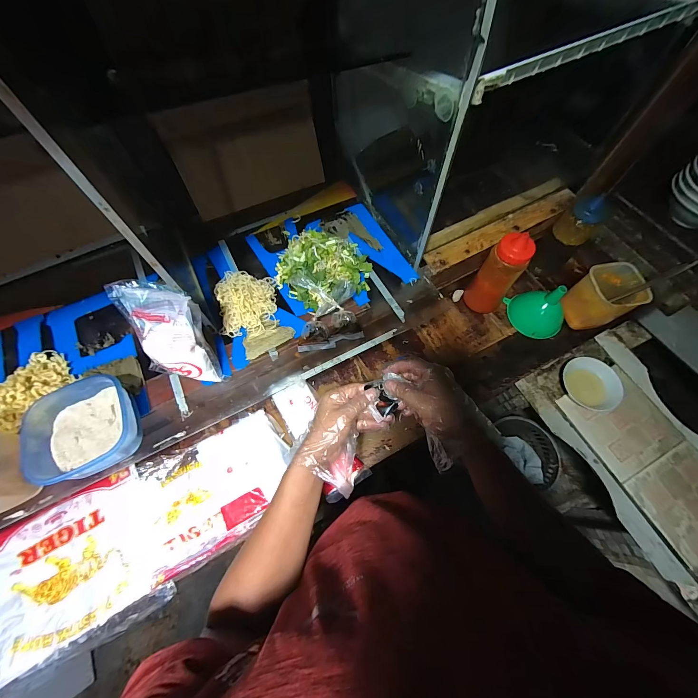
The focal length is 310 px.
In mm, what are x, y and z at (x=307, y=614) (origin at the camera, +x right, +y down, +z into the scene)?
(-32, 203, 236)

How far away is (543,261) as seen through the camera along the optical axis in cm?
70.1

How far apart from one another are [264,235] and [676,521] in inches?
46.89

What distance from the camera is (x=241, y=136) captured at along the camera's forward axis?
0.558m

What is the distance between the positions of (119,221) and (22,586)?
0.584 metres

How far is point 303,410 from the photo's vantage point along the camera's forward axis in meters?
0.576

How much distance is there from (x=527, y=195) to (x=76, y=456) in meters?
0.892

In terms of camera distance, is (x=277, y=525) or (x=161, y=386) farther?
(x=161, y=386)

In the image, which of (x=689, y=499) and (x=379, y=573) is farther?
(x=689, y=499)

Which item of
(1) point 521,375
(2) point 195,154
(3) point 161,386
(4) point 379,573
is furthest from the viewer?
(1) point 521,375

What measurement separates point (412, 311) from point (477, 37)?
1.398 feet

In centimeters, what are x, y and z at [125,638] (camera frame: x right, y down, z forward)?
(-79.4, 103.1, 109.7)

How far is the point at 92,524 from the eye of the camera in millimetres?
506

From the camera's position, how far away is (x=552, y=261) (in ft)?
2.300

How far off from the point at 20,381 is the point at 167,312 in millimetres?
254

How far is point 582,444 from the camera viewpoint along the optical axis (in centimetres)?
87.2

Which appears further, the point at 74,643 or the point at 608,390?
the point at 608,390

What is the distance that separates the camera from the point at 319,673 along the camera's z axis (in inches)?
7.21

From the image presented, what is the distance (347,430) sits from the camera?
0.415 m

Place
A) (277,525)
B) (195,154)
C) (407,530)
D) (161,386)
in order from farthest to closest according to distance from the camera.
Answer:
(195,154), (161,386), (277,525), (407,530)

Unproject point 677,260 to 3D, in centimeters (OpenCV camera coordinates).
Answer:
(70.3, -19.0, 66.0)

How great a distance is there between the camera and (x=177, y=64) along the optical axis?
1.473ft

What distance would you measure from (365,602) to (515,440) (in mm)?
1295
